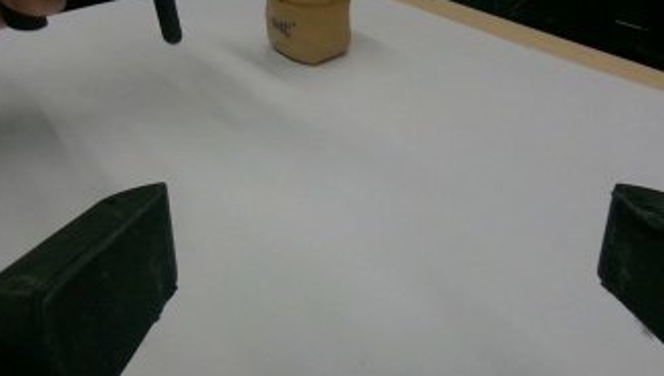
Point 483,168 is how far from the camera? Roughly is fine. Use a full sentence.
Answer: The distance between the lens and point 483,168 is 0.29 m.
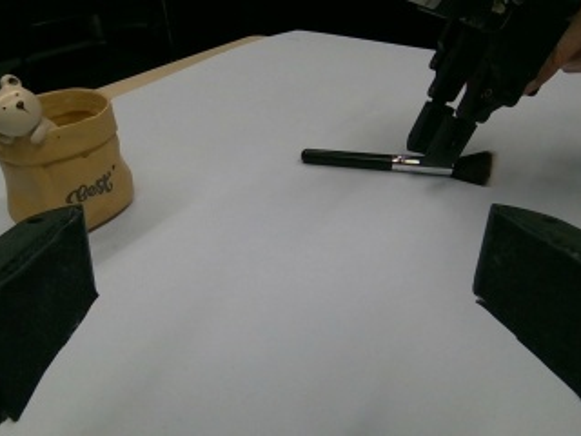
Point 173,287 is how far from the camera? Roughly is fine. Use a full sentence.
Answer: The distance between the lens and point 173,287 is 0.22 m.
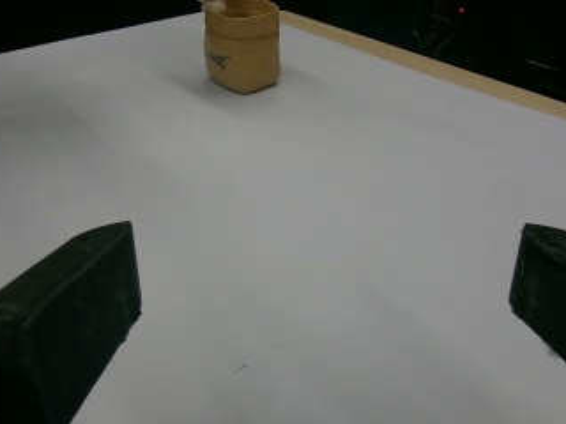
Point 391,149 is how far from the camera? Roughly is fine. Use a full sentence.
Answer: The distance between the lens and point 391,149 is 0.33 m.
